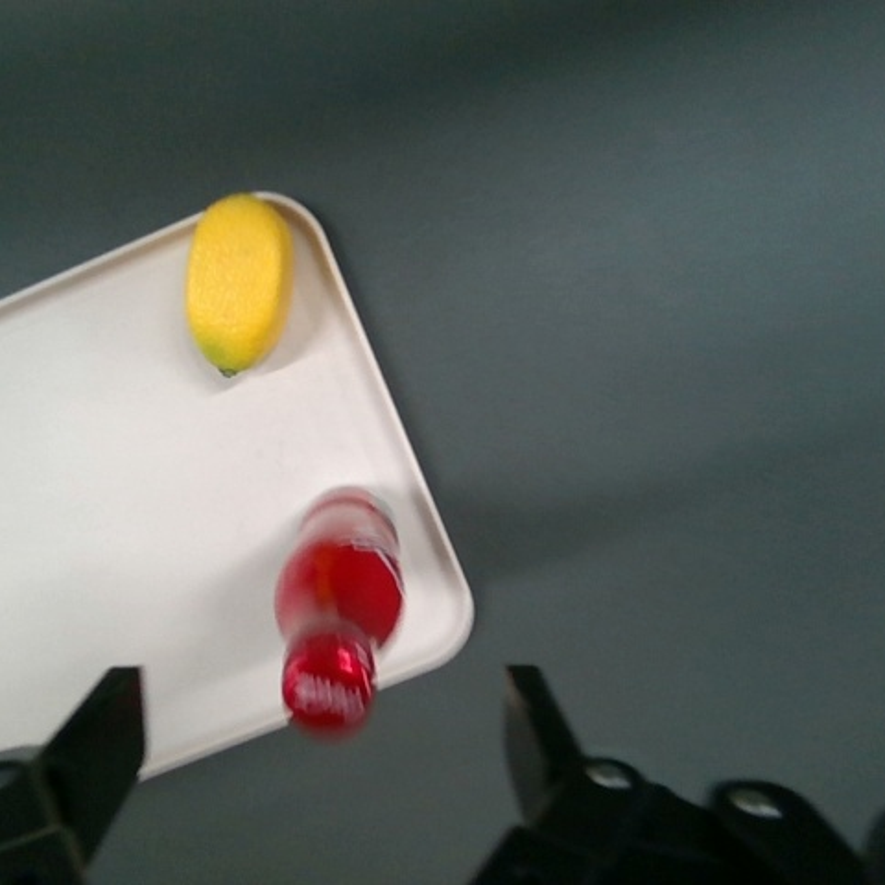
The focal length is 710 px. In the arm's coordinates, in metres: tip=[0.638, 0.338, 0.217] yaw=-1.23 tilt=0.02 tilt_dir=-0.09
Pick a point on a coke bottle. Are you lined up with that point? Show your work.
Coke bottle: pixel (340, 618)
Where the gripper would land: (333, 550)
Gap right in the picture ≈ 0.003 m
Gap up in the picture ≈ -0.014 m
Picture right, in the arm's axes = (cos(yaw), sin(yaw)) = (cos(-1.23), sin(-1.23)) = (0.334, -0.942)
Picture up, in the arm's axes = (-sin(yaw), cos(yaw)) = (0.942, 0.334)
Move = gap right × picture right + gap up × picture up = 0.003 × (0.334, -0.942) + (-0.014) × (0.942, 0.334) = (-0.012, -0.008) m
Target = tip + move = (0.638, 0.338) + (-0.012, -0.008) = (0.626, 0.330) m
Length of the move = √((-0.012)² + (-0.008)²) = 0.014 m
Lined up (within 0.02 m)? 0.014 < 0.02, so yes
